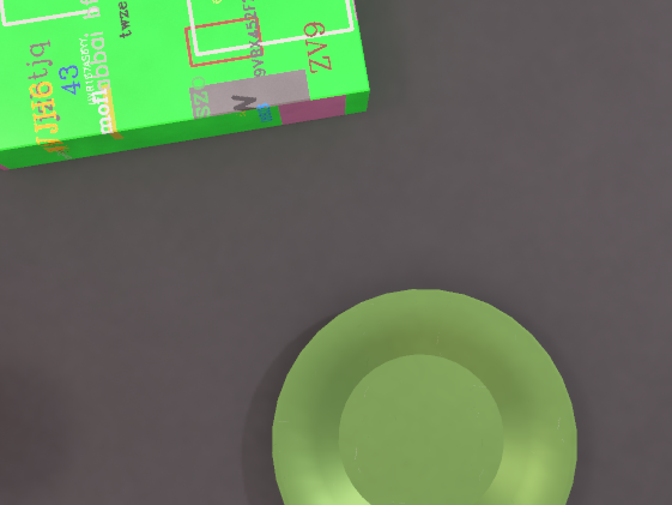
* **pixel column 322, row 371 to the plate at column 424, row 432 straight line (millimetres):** 65
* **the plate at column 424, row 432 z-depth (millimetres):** 471
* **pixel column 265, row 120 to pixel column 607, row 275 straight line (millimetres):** 208
